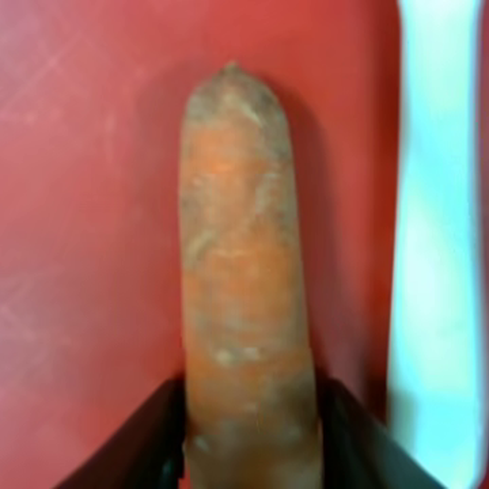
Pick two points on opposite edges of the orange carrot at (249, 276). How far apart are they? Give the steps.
Real size ≈ 2.1 cm
Edges: (182, 278), (302, 275)
Size in the image = √((302 - 182)² + (278 - 275)²) = 120 px
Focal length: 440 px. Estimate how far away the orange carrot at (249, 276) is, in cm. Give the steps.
Distance = focal length × real size / size in the image = 440 × 2.1 / 120 = 7.7 cm
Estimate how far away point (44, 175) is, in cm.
8.1
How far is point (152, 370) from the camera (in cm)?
9.5
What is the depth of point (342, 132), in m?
0.079
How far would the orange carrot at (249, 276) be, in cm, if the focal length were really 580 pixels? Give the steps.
Distance = focal length × real size / size in the image = 580 × 2.1 / 120 = 10.2 cm
